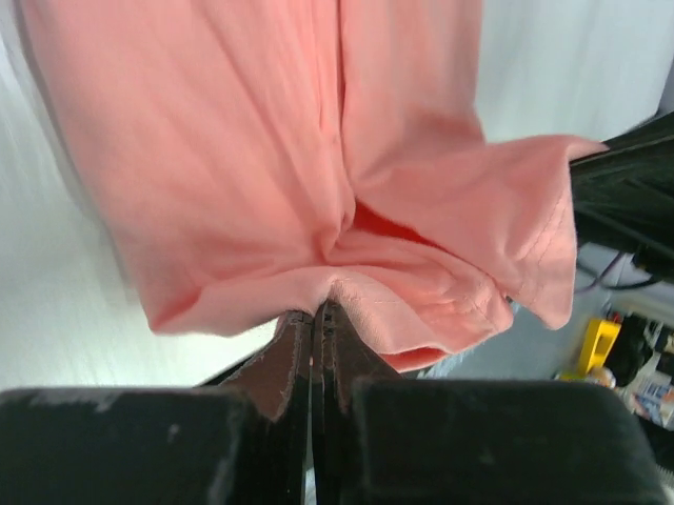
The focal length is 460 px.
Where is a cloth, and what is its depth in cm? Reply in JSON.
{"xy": [302, 189], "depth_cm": 19.4}
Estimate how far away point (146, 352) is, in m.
0.181
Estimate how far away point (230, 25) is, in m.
0.155
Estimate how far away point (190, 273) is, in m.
0.172
